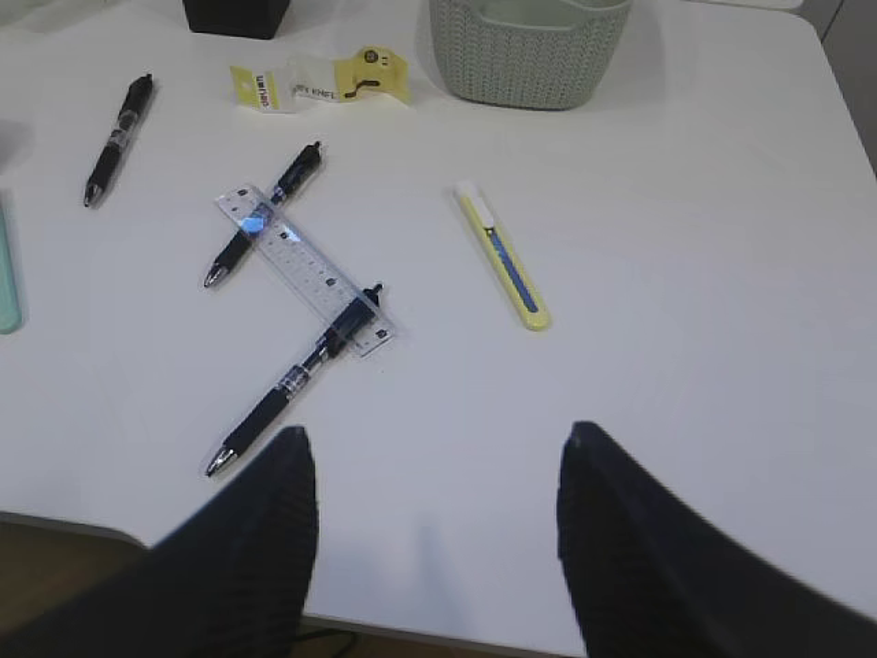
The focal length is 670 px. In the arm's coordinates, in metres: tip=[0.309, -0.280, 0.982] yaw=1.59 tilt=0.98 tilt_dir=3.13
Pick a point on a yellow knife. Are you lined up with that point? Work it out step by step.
Yellow knife: pixel (506, 255)
Going straight down, the gripper lands at: (409, 611)
Error right in the image ≈ 0.061 m
Error up in the image ≈ 0.209 m
Image right, in the arm's axes = (cos(yaw), sin(yaw)) = (cos(1.59), sin(1.59)) = (-0.019, 1.000)
Image up, in the arm's axes = (-sin(yaw), cos(yaw)) = (-1.000, -0.019)
Move = error right × image right + error up × image up = 0.061 × (-0.019, 1.000) + 0.209 × (-1.000, -0.019) = (-0.210, 0.057) m
Goal = tip + move = (0.309, -0.280) + (-0.210, 0.057) = (0.099, -0.223) m
Distance to move = √((-0.210)² + 0.057²) = 0.218 m
Lined up (within 0.02 m)? 0.218 ≥ 0.02, so no
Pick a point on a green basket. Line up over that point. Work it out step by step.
Green basket: pixel (533, 47)
Going straight down, the gripper lands at: (409, 611)
Error right in the image ≈ 0.087 m
Error up in the image ≈ 0.365 m
Image right, in the arm's axes = (cos(yaw), sin(yaw)) = (cos(1.59), sin(1.59)) = (-0.019, 1.000)
Image up, in the arm's axes = (-sin(yaw), cos(yaw)) = (-1.000, -0.019)
Move = error right × image right + error up × image up = 0.087 × (-0.019, 1.000) + 0.365 × (-1.000, -0.019) = (-0.367, 0.080) m
Goal = tip + move = (0.309, -0.280) + (-0.367, 0.080) = (-0.058, -0.200) m
Distance to move = √((-0.367)² + 0.080²) = 0.376 m
Lined up before the move (within 0.02 m)? 0.376 ≥ 0.02, so no
